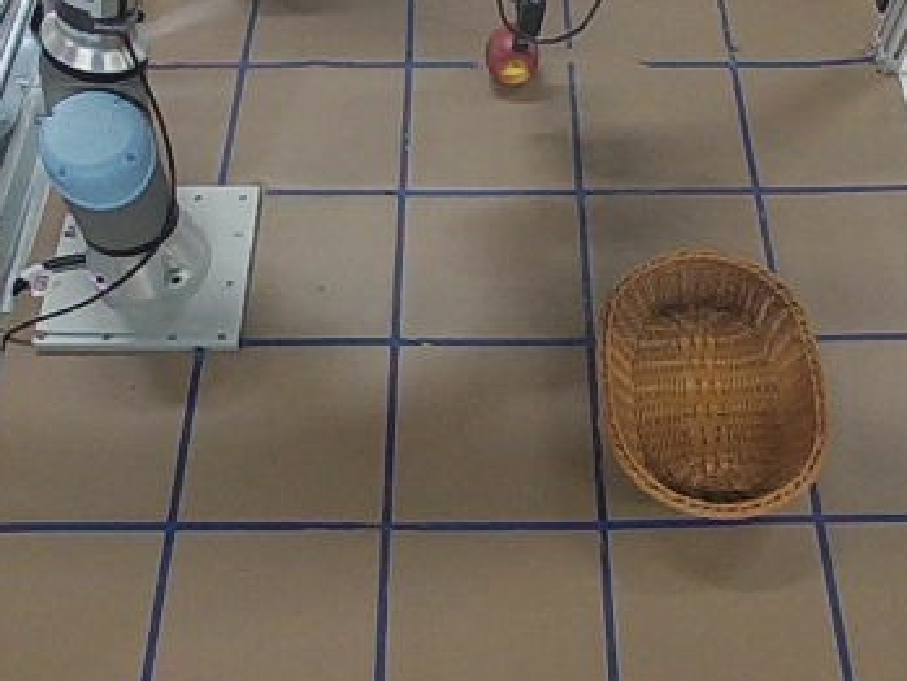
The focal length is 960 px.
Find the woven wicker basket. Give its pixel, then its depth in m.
(715, 365), 1.139 m
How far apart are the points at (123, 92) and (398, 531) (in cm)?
57.4
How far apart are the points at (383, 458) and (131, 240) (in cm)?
38.3
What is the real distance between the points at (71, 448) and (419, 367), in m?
0.41
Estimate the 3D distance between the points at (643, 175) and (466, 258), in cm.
27.8
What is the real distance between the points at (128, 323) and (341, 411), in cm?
29.4
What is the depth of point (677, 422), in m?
1.11
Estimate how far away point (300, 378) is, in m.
1.16
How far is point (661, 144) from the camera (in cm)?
134.2
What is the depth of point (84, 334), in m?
1.17
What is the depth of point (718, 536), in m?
1.05
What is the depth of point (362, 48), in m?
1.44
